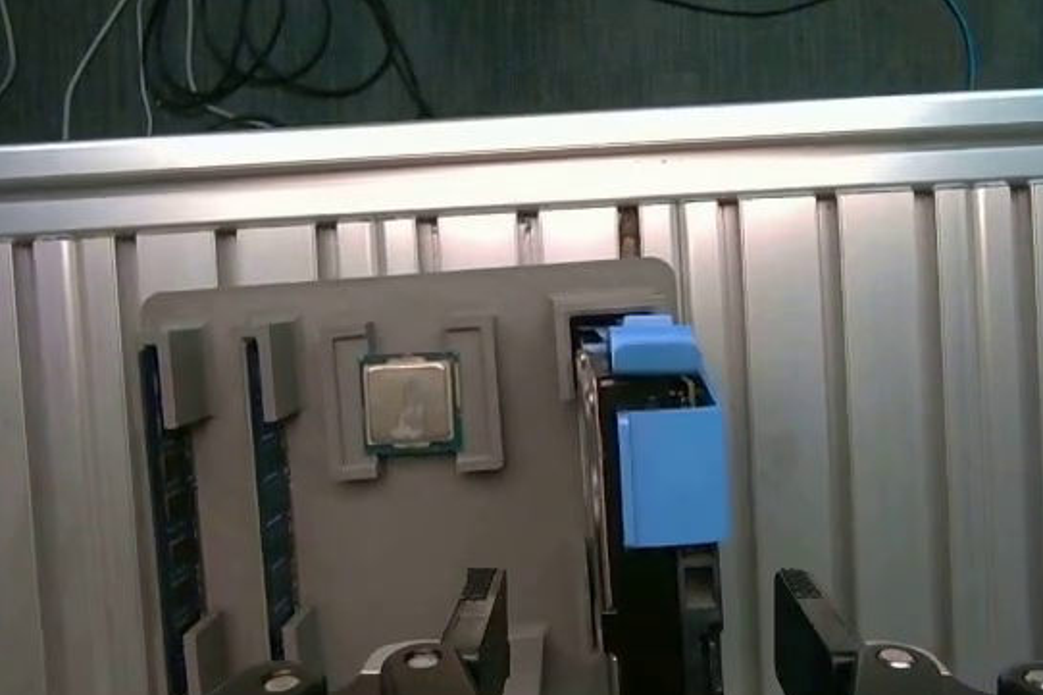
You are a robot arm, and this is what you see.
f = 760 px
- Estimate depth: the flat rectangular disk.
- The depth of the flat rectangular disk is 5.6 inches.
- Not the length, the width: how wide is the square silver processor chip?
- From the image, the width of the square silver processor chip is estimated at 1.4 inches.
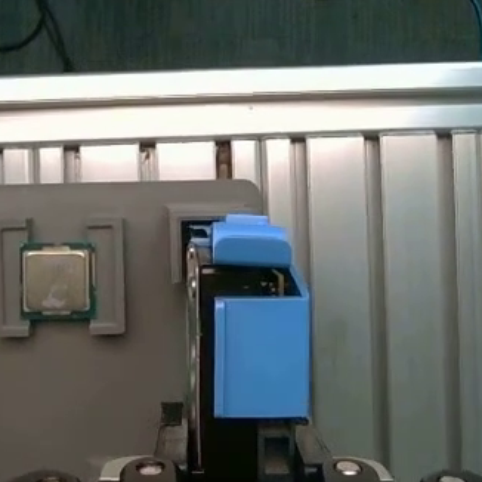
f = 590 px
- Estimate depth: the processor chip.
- The depth of the processor chip is 11.2 inches.
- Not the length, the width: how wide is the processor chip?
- From the image, the width of the processor chip is estimated at 1.4 inches.
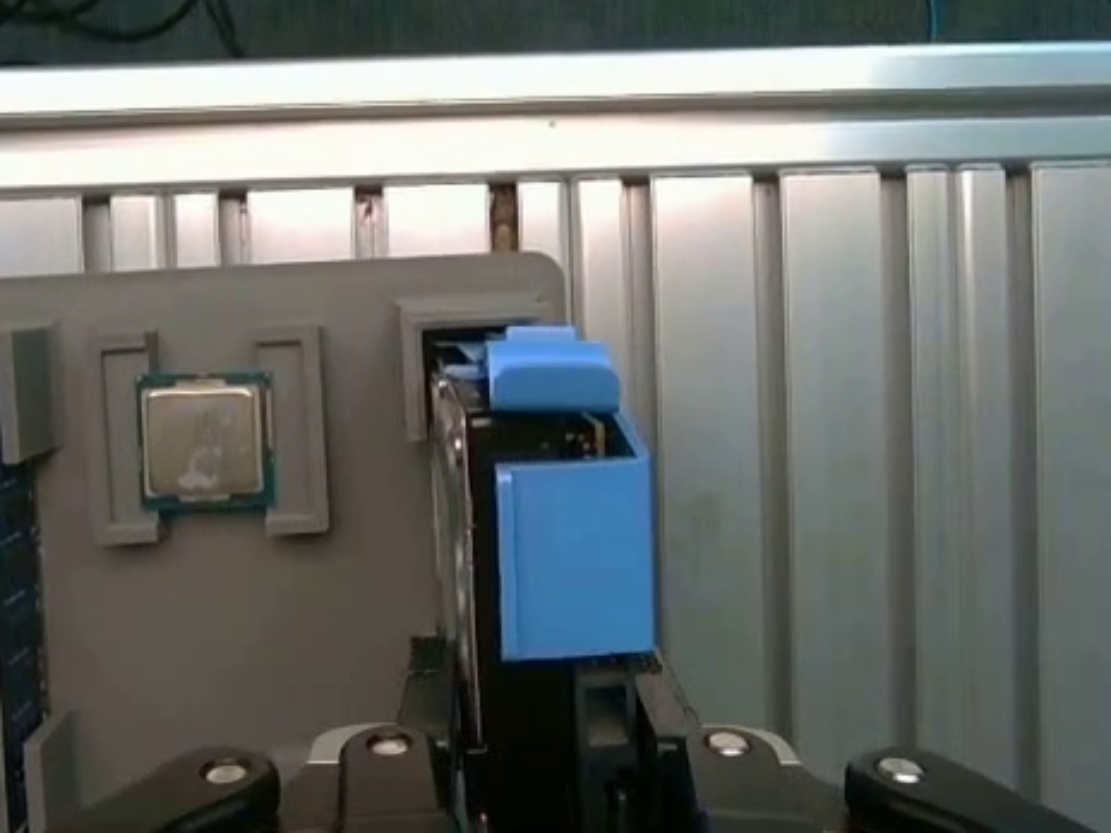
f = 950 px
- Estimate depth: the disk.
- The depth of the disk is 5.0 inches.
